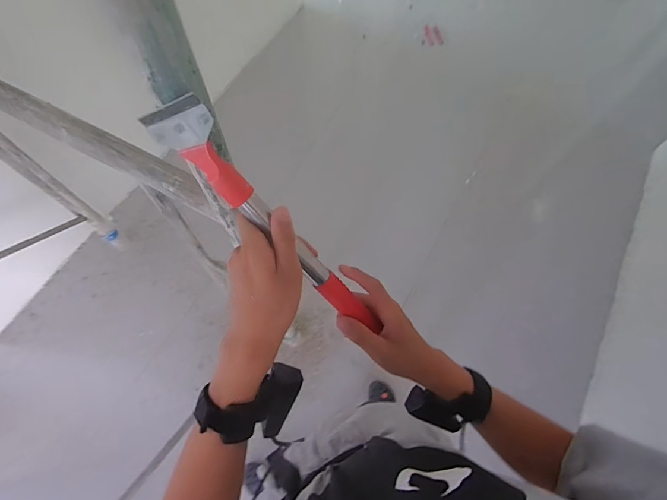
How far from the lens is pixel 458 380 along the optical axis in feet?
1.410

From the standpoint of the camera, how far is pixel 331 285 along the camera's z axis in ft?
1.281

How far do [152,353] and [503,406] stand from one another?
178.3 cm

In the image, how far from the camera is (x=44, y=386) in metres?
1.771

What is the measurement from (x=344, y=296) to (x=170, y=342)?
169.2 centimetres

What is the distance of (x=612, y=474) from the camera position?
1.152ft

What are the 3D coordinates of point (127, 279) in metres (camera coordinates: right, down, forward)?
(-1.011, 0.148, 1.772)

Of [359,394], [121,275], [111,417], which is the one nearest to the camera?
[359,394]

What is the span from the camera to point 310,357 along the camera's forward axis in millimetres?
1595

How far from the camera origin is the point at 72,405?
1875 mm

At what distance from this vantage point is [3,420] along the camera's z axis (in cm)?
170.0

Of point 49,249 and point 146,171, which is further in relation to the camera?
point 49,249

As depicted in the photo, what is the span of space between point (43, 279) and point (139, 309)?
1.385 feet

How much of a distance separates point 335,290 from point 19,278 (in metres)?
1.807

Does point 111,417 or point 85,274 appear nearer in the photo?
point 85,274

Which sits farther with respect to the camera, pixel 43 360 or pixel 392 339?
pixel 43 360

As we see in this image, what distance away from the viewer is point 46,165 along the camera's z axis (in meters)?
1.555

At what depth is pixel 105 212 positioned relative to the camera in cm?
177.6

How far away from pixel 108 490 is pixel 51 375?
2.293 feet

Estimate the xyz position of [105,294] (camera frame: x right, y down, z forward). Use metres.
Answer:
(-1.086, 0.214, 1.717)

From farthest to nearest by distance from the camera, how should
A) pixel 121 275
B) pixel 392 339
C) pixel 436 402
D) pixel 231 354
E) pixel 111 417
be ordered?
pixel 111 417, pixel 121 275, pixel 436 402, pixel 392 339, pixel 231 354

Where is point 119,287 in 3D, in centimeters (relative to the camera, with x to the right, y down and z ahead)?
(-104.3, 18.4, 176.0)

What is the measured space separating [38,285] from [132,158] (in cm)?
156.9
